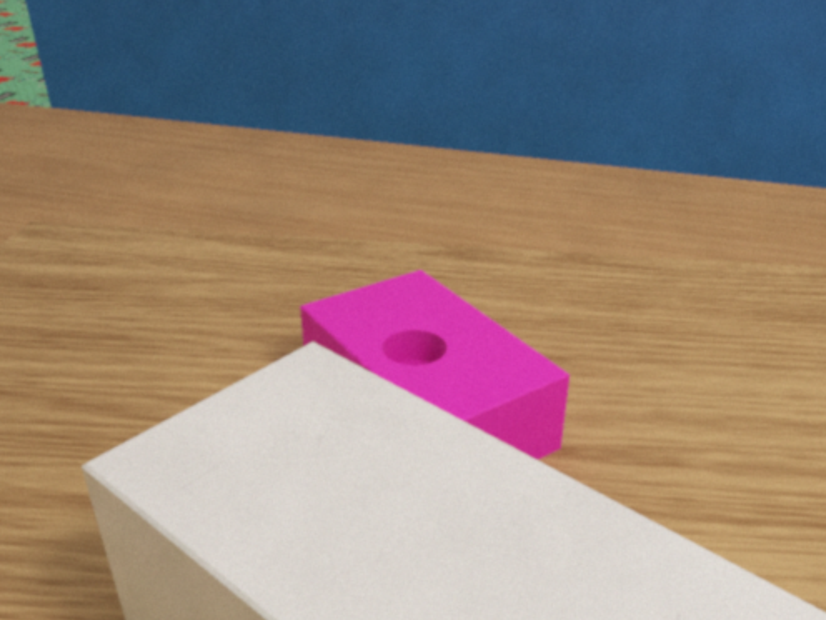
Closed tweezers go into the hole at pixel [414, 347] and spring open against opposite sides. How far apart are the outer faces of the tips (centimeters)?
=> approx. 2.1 centimeters
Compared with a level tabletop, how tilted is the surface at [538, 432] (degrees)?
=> approx. 90 deg
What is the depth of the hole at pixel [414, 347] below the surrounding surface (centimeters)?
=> approx. 1.2 centimeters
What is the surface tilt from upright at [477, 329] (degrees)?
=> approx. 90 deg
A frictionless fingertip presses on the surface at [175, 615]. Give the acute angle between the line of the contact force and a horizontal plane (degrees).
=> approx. 0 deg
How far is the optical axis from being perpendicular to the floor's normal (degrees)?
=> approx. 30 deg
